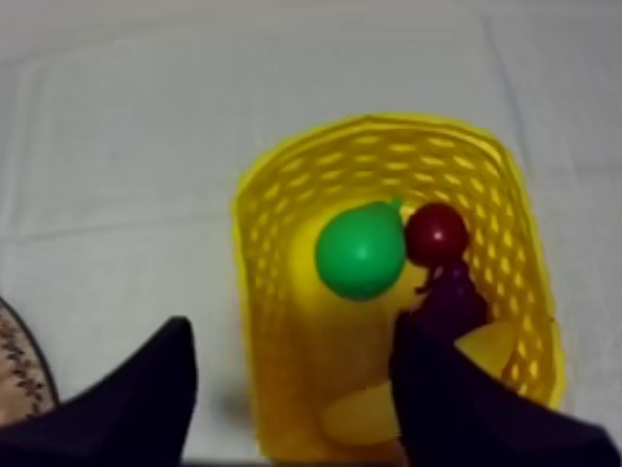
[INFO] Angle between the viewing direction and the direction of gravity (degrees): 18
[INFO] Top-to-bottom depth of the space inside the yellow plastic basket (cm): 10.1
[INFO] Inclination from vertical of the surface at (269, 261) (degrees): 8
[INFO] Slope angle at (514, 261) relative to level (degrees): 79
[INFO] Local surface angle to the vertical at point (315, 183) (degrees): 8
